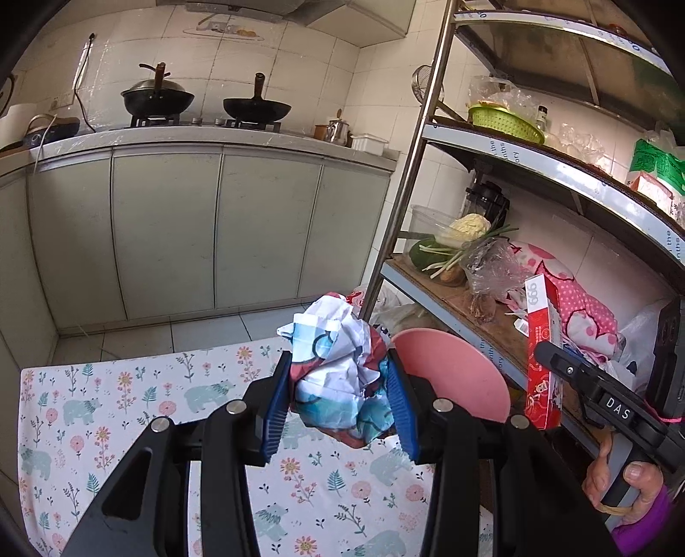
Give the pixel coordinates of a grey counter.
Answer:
[222, 139]

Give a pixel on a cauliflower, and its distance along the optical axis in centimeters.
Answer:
(468,227), 59.9 centimeters

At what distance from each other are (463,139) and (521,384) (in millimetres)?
537

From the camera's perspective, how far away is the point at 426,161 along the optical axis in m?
1.000

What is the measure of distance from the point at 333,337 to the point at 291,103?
5.150 feet

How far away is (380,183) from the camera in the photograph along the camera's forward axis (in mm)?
1152

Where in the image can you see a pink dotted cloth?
[581,303]

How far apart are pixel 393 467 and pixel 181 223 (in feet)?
3.008

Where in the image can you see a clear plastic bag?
[492,265]

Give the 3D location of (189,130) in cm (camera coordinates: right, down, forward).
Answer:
(-47.6, -50.5, 61.4)

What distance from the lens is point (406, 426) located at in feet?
0.237

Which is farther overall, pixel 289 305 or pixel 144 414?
pixel 289 305

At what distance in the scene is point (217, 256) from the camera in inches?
36.39

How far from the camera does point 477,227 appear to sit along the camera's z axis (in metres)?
0.589

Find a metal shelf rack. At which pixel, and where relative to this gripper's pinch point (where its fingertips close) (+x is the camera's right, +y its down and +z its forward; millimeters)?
(534, 161), offset (368, -281, 223)

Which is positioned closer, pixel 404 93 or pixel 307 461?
pixel 307 461

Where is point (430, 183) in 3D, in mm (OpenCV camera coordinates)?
(376, -454, 1002)

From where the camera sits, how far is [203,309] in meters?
1.010

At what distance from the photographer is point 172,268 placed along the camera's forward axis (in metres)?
0.837

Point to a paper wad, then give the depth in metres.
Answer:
[338,369], 0.098 metres

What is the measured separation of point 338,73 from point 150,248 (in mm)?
1426

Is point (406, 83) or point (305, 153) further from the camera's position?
point (406, 83)

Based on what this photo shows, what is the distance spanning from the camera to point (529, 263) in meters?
0.640
